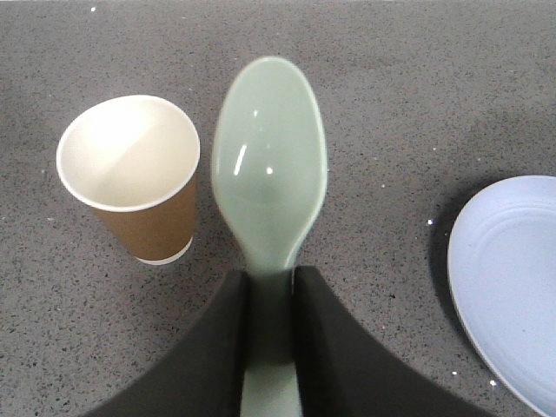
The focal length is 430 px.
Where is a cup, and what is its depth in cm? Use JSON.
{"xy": [135, 174], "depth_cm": 33.5}
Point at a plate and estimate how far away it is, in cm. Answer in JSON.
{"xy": [512, 278], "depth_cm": 37.2}
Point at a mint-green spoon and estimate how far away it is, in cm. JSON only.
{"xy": [270, 166], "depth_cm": 12.5}
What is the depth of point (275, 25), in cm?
53.3
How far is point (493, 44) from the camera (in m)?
0.54
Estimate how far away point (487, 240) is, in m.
0.39
